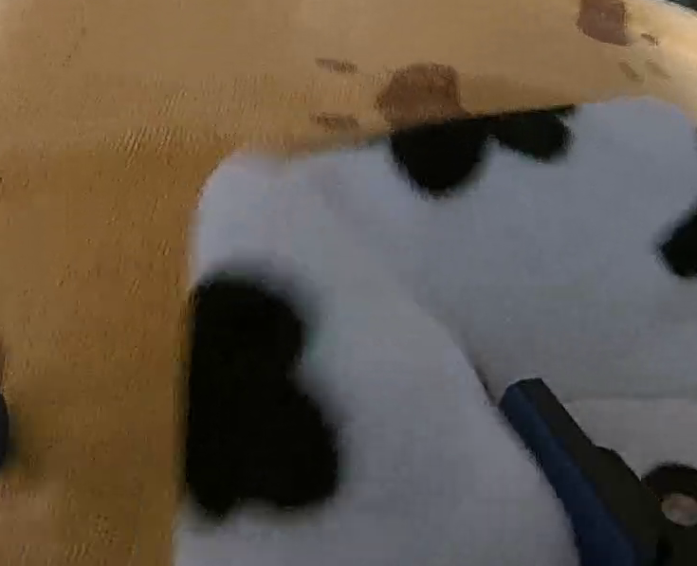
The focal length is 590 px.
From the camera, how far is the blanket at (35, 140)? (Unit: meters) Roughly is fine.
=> 0.13 meters
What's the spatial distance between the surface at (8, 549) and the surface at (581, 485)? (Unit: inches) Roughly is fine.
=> 4 inches
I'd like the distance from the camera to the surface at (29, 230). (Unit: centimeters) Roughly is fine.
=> 12 centimeters
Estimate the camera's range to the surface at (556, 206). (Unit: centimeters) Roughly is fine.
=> 14 centimeters
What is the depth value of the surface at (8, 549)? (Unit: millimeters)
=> 94 millimeters
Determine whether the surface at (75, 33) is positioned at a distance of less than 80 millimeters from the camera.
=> no
